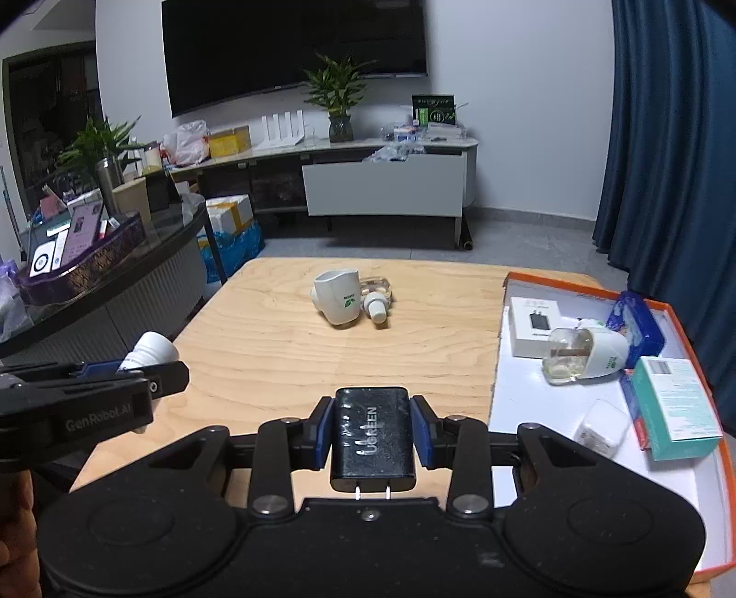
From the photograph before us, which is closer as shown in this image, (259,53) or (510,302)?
(510,302)

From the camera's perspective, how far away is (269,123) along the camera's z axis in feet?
4.807

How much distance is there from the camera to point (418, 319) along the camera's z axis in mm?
404

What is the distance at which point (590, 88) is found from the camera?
1.077 metres

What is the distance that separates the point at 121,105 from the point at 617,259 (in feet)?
9.719

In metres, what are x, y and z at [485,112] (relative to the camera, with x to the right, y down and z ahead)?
(0.535, -0.986, 1.322)

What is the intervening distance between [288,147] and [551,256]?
126.1 cm

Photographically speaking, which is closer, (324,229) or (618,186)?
(618,186)

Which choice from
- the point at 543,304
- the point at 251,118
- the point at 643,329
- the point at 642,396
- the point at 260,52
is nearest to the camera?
the point at 642,396

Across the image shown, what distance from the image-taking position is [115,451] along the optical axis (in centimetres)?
25.8

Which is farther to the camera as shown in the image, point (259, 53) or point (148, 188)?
point (259, 53)

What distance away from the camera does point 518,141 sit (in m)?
1.375

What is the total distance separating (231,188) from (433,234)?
962mm

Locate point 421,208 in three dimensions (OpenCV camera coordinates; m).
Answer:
(0.186, -0.429, 1.225)

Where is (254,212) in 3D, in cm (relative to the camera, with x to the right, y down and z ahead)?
(-53.4, -50.9, 145.9)

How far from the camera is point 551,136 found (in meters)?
1.304

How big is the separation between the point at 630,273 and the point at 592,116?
782 mm

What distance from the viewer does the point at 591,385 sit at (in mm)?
294

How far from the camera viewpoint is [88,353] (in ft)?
1.564

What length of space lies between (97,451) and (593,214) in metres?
2.045

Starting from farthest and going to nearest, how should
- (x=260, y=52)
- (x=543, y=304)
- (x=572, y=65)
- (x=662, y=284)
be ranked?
(x=260, y=52) > (x=572, y=65) > (x=662, y=284) > (x=543, y=304)

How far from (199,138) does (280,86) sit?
47.3 centimetres

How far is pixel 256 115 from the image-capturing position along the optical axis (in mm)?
1474
